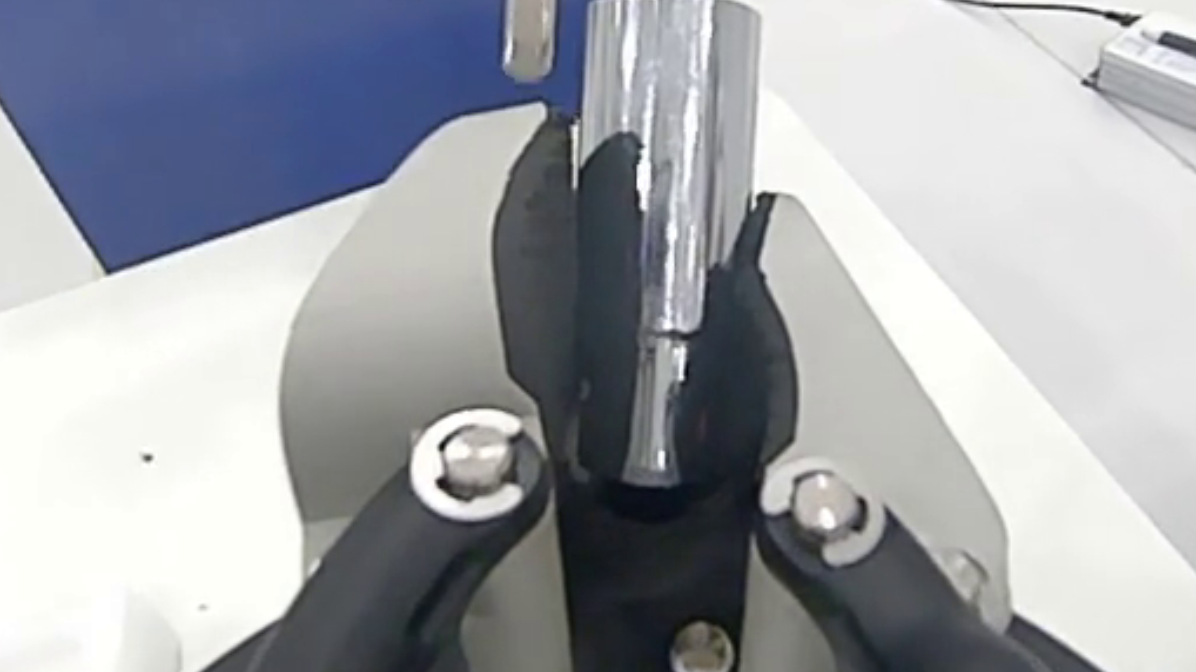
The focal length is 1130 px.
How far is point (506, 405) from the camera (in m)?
0.091
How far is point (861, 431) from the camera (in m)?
0.097
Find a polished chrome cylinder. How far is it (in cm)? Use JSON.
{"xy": [673, 64], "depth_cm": 11.5}
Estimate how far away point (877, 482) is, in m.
0.093
